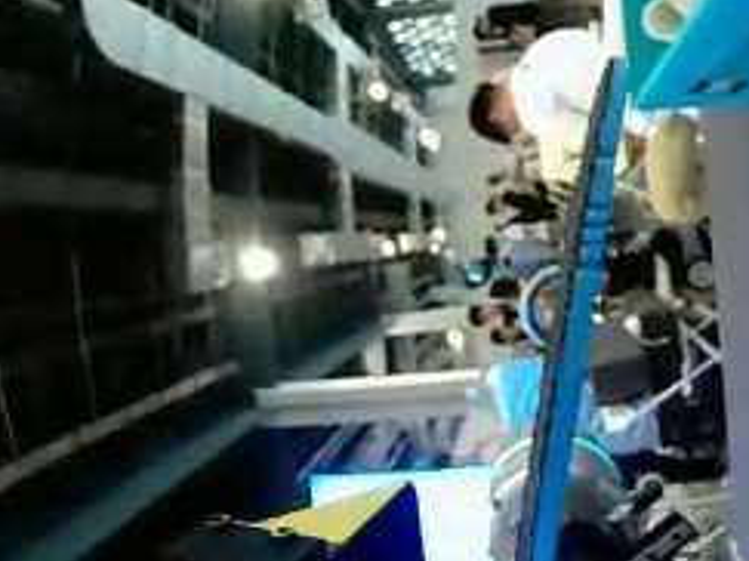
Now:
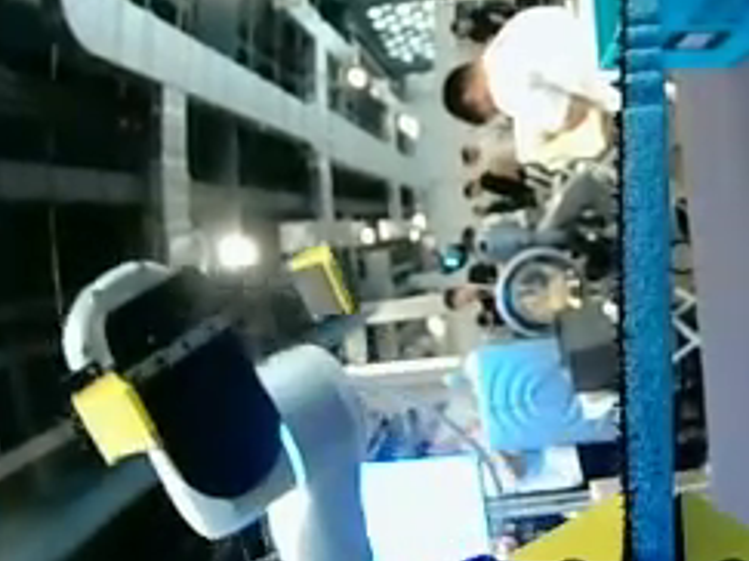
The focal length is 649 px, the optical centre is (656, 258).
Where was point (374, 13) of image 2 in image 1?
[395, 27]
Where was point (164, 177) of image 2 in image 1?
[186, 187]
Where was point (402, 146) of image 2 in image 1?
[422, 159]
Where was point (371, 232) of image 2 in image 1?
[391, 245]
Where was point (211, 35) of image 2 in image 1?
[232, 47]
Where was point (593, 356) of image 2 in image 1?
[615, 370]
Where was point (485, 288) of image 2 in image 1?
[507, 302]
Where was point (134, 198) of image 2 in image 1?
[154, 207]
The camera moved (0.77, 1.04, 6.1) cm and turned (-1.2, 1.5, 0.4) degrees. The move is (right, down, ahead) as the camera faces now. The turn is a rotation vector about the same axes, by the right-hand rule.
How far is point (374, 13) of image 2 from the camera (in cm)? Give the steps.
Same point in image 1: (395, 27)
Lens distortion: too large to triangulate
Depth ≈ 721.5 cm
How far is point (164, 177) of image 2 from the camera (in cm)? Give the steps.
Same point in image 1: (186, 187)
Lens distortion: too large to triangulate
Depth ≈ 531.5 cm
